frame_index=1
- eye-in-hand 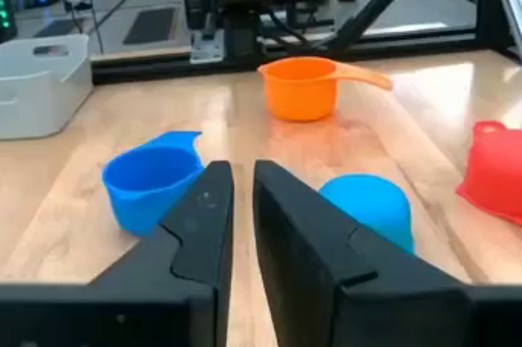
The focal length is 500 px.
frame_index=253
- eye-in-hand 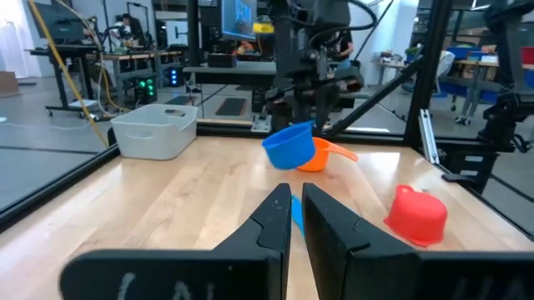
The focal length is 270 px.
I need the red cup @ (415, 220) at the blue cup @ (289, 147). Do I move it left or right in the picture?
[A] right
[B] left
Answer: B
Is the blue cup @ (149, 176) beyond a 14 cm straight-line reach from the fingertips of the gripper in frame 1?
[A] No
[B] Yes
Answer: B
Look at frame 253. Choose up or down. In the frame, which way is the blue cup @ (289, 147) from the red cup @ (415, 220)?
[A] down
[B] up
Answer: B
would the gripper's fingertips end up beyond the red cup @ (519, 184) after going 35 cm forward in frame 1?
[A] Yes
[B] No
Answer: A
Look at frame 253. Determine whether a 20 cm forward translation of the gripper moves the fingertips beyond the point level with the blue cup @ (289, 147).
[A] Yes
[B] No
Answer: B
